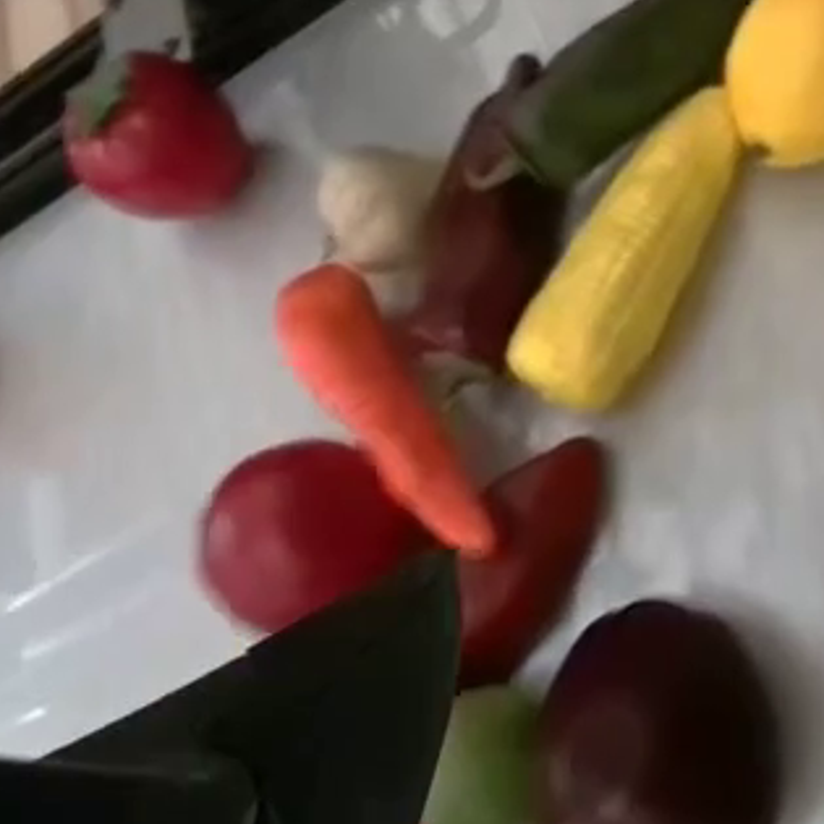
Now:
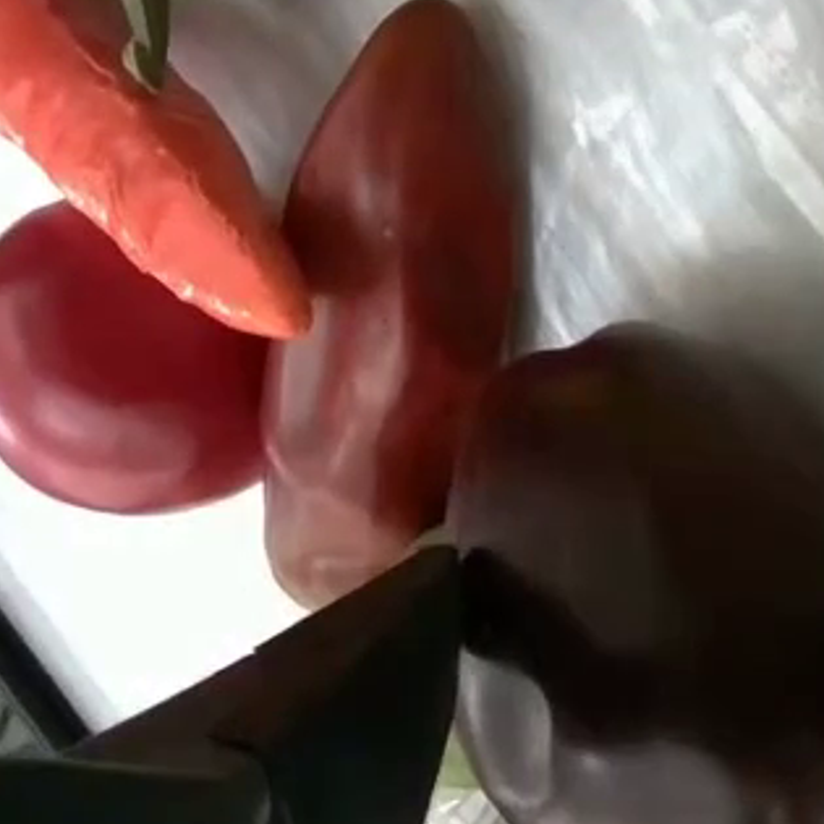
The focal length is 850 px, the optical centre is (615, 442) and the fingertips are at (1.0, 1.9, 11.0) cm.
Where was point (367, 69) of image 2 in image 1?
[551, 458]
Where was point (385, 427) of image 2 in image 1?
[477, 630]
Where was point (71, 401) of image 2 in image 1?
[284, 549]
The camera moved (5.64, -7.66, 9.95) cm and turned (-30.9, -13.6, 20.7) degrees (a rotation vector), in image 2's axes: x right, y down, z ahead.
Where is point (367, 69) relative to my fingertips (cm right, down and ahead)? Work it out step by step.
In image 1: (551, 458)
Lens distortion: small
Corrected for the turn = (551, 458) rotated by (30.9, 13.6, -20.7) degrees = (678, -52)
Shift in x = 678 - 367 = 311 px
Pixels from centre = 678 - 615 = 63 px
Depth = (focal length × move right - pixels from centre × move ahead) / shift = (850 × 5.64 - 63 × 9.95) / 311 = (4794 - 626.85) / 311 = 4167.15 / 311 = 13.4 cm
Right of the camera = (x - centre x) × depth / focal length = (367 - 615) × 13.4 / 850 = -3.9 cm
Down from the camera = (y - centre y) × depth / focal length = (69 - 442) × 13.4 / 850 = -5.9 cm
From the fingertips = (right, down, depth) - fingertips = (-3.9, -5.9, 13.4) - (1.0, 1.9, 11.0) = (-4.9, -7.8, 2.4) cm
Between the fingers? no
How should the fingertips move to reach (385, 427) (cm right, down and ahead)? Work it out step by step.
In image 1: (477, 630)
Lens distortion: small
Corrected for the turn = (477, 630) rotated by (30.9, 13.6, -20.7) degrees = (671, 167)
Shift in x = 671 - 385 = 286 px
Pixels from centre = 671 - 615 = 56 px
Depth = (focal length × move right - pixels from centre × move ahead) / shift = (850 × 5.64 - 56 × 9.95) / 286 = (4794 - 557.2) / 286 = 4236.8 / 286 = 14.8 cm
Right of the camera = (x - centre x) × depth / focal length = (385 - 615) × 14.8 / 850 = -4.0 cm
Down from the camera = (y - centre y) × depth / focal length = (427 - 442) × 14.8 / 850 = -0.3 cm
From the fingertips = (right, down, depth) - fingertips = (-4.0, -0.3, 14.8) - (1.0, 1.9, 11.0) = (-5.0, -2.2, 3.8) cm
Between the fingers? no
